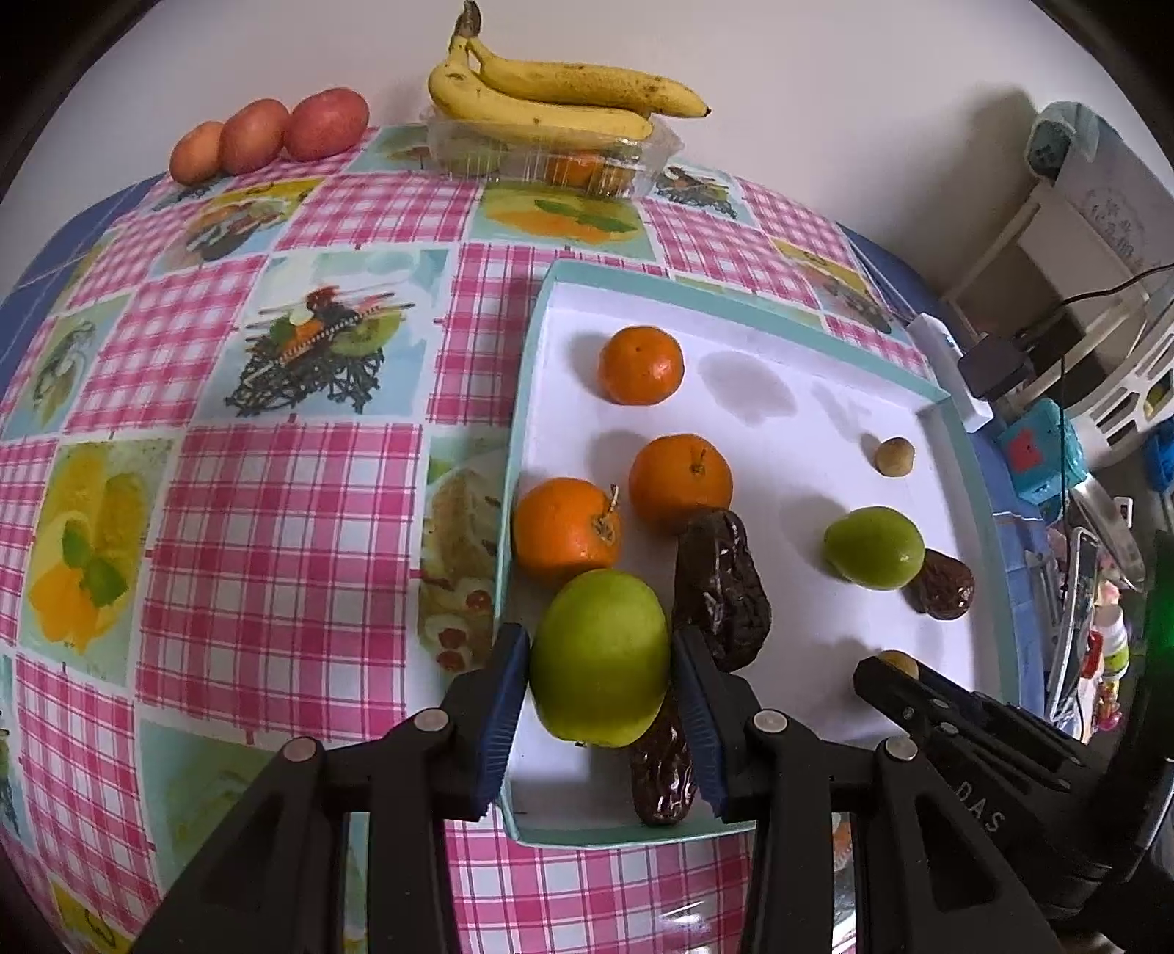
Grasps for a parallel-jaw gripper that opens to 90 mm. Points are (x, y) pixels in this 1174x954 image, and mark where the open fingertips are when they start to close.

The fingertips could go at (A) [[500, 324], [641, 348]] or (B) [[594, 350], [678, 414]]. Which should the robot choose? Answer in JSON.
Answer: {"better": "B", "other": "finger_hits_object"}

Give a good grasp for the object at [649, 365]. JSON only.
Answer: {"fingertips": [[574, 355], [690, 411]]}

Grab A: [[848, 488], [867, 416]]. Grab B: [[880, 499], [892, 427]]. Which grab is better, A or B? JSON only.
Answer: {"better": "B", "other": "misses"}

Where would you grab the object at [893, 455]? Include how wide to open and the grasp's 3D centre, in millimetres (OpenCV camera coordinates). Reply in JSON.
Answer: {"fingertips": [[850, 426], [924, 494]], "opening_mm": 67, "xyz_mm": [174, -33, 224]}

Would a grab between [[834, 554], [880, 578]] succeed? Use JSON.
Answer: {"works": false, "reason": "too_narrow"}

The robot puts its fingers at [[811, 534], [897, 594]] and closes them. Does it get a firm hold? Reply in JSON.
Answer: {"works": true}

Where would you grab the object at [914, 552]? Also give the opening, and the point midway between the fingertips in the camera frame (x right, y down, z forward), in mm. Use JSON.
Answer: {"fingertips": [[819, 495], [894, 619]], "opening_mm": 72, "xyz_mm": [125, 19, 185]}

